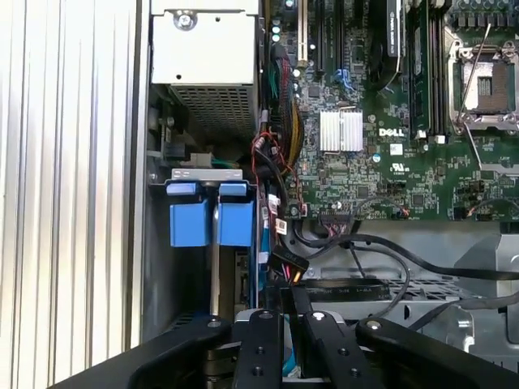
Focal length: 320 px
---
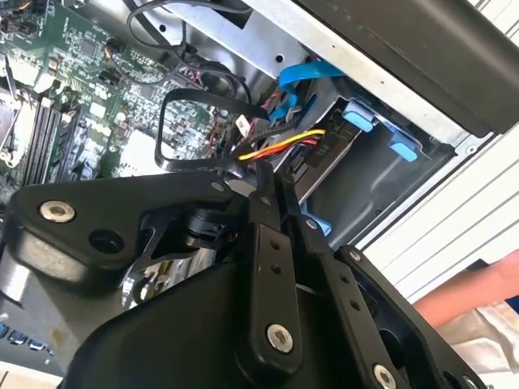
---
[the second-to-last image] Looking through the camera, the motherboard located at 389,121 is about 33.8 cm away.
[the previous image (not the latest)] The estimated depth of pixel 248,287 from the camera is 20.4 cm.
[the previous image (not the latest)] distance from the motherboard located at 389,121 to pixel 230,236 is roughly 23.3 cm
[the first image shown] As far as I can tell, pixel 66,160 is 35.4 cm from the camera.
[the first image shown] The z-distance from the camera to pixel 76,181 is 35.3 cm.
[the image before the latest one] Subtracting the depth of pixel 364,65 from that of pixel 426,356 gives -25.7 cm.
